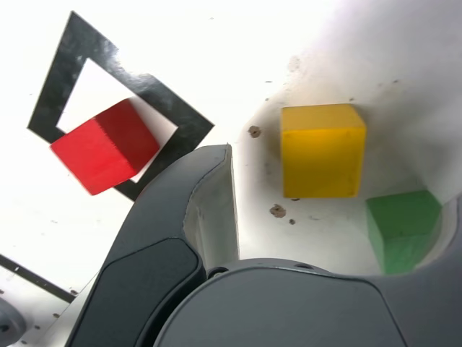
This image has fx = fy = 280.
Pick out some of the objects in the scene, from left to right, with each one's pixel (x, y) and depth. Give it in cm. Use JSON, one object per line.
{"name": "red cube", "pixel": [110, 147], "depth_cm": 15.9}
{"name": "yellow cube", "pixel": [323, 147], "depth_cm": 13.9}
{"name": "green cube", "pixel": [403, 228], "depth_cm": 16.2}

